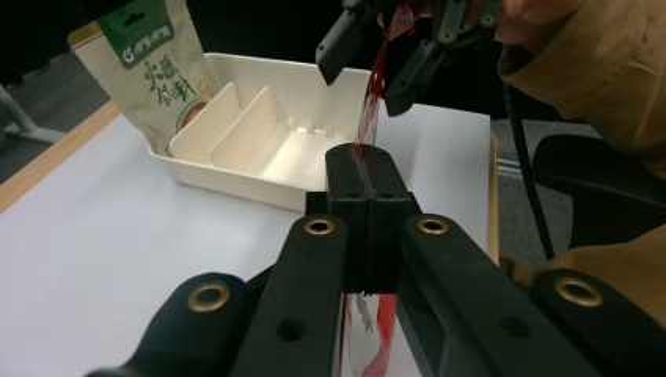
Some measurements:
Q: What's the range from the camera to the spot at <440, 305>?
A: 0.061 m
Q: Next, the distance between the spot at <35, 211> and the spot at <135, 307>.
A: 0.197 m
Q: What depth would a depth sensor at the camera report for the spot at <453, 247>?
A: 0.070 m
